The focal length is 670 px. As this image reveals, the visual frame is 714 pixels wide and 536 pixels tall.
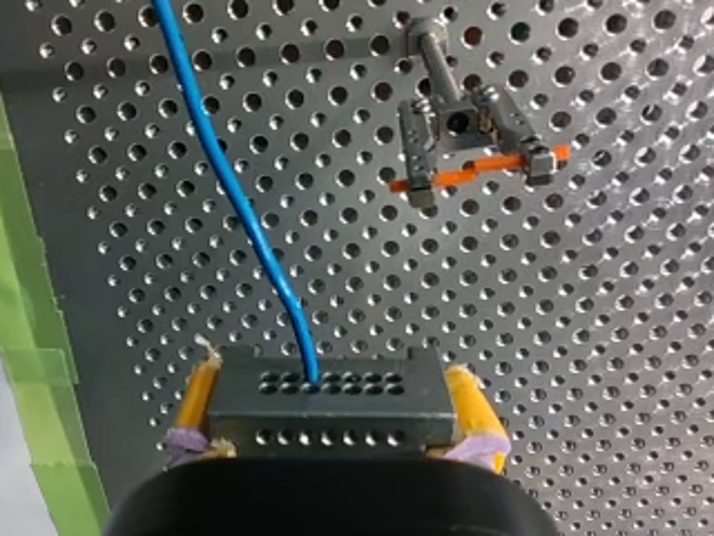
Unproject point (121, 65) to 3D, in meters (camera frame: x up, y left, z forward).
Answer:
(0.093, 0.109, 0.309)

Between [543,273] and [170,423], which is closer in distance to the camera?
[543,273]

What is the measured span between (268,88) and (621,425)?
0.912 feet

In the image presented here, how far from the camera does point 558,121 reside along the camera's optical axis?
12.62 inches

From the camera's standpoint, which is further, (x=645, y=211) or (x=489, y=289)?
(x=489, y=289)

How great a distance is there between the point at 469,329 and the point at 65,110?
23.4 cm

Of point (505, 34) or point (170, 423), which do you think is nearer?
point (505, 34)

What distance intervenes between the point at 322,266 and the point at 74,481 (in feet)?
0.77

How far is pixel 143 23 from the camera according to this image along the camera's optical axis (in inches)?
11.71

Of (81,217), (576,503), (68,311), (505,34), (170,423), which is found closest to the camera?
(505,34)

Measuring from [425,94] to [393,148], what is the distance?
0.03 m

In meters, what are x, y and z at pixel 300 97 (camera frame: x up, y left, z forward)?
(0.080, 0.027, 0.316)

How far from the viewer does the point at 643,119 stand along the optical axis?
12.49 inches

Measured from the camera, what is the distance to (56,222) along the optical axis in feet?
1.13

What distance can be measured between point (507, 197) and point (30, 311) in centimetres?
26.8

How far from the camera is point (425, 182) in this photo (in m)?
0.15

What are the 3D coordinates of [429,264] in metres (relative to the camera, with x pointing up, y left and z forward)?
(0.002, -0.038, 0.352)

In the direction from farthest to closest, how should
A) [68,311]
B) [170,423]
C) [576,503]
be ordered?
[576,503]
[170,423]
[68,311]

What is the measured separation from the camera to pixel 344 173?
33.4 cm

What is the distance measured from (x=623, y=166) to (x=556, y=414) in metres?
0.15

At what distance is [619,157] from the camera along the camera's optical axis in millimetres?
324

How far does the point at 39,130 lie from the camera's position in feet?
1.05

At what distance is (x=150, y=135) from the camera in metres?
0.32
